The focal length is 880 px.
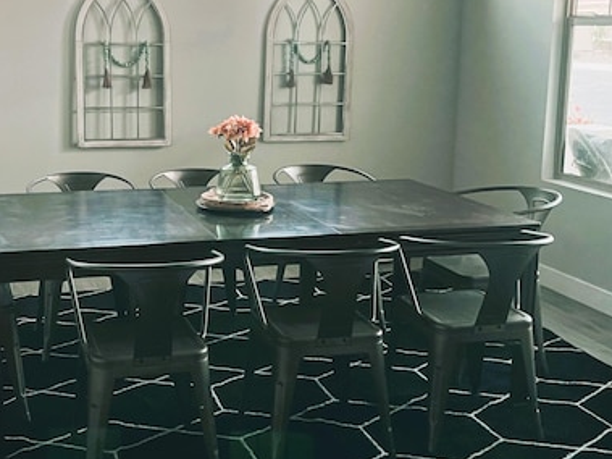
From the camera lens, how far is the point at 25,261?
2982 millimetres

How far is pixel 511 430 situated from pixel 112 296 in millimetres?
2367

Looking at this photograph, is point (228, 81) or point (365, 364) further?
point (228, 81)

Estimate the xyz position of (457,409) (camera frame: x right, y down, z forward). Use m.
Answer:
(0.61, 0.72, 3.64)

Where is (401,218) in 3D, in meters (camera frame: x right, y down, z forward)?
(0.39, -0.04, 3.66)

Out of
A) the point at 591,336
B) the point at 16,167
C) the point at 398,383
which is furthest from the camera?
the point at 16,167

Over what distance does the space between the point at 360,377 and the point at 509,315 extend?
0.85m

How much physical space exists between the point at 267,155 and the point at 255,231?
262 centimetres

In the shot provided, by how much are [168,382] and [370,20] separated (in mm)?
3145

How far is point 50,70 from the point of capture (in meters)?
5.37

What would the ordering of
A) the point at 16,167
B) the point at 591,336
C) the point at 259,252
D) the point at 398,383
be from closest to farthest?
the point at 259,252
the point at 398,383
the point at 591,336
the point at 16,167

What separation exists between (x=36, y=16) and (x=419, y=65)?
2.59 m

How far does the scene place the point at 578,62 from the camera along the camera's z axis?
5.17 meters

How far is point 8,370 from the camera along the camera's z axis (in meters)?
3.40

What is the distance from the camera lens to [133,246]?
10.1 ft

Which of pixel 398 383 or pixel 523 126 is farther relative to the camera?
pixel 523 126

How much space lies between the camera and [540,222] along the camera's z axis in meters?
3.75

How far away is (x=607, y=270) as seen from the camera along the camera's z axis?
16.2 ft

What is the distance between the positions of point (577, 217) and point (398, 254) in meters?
2.21

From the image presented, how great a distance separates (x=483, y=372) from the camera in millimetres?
4052

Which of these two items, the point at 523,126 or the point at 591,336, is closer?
the point at 591,336

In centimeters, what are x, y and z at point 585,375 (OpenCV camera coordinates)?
(123, 64, 404)

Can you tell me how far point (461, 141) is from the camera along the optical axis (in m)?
6.27
